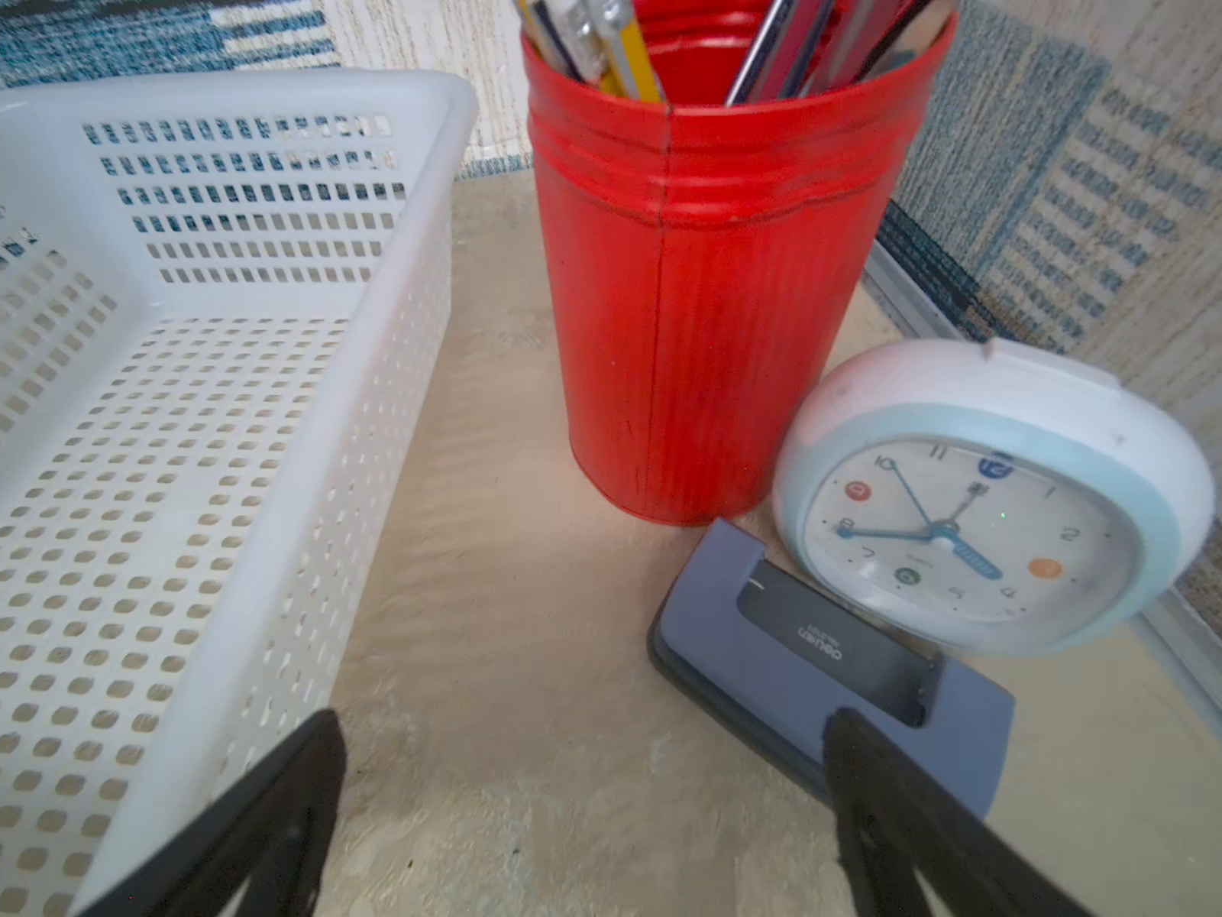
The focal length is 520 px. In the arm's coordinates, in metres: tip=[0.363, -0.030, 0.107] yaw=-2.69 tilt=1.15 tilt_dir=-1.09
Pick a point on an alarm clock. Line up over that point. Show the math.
Alarm clock: pixel (986, 507)
Where the gripper would land: (605, 813)
Gap right in the image ≈ 0.117 m
Gap up in the image ≈ 0.067 m
Image right, in the arm's axes = (cos(yaw), sin(yaw)) = (cos(-2.69), sin(-2.69)) = (-0.900, -0.436)
Image up, in the arm's axes = (-sin(yaw), cos(yaw)) = (0.436, -0.900)
Move = gap right * image right + gap up * image up = 0.117 * (-0.900, -0.436) + 0.067 * (0.436, -0.900) = (-0.076, -0.111) m
Goal = tip + move = (0.363, -0.030) + (-0.076, -0.111) = (0.287, -0.141) m
Length of the move = sqrt((-0.076)^2 + (-0.111)^2) = 0.135 m
Lined up before moving (within 0.02 m)? 0.135 >= 0.02, so no
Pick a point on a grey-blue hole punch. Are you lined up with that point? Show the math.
Grey-blue hole punch: pixel (771, 660)
Where the gripper would land: (605, 813)
Gap right in the image ≈ 0.054 m
Gap up in the image ≈ 0.036 m
Image right, in the arm's axes = (cos(yaw), sin(yaw)) = (cos(-2.69), sin(-2.69)) = (-0.900, -0.436)
Image up, in the arm's axes = (-sin(yaw), cos(yaw)) = (0.436, -0.900)
Move = gap right * image right + gap up * image up = 0.054 * (-0.900, -0.436) + 0.036 * (0.436, -0.900) = (-0.033, -0.056) m
Goal = tip + move = (0.363, -0.030) + (-0.033, -0.056) = (0.330, -0.086) m
Length of the move = sqrt((-0.033)^2 + (-0.056)^2) = 0.065 m
Lined up (within 0.02 m)? 0.065 >= 0.02, so no
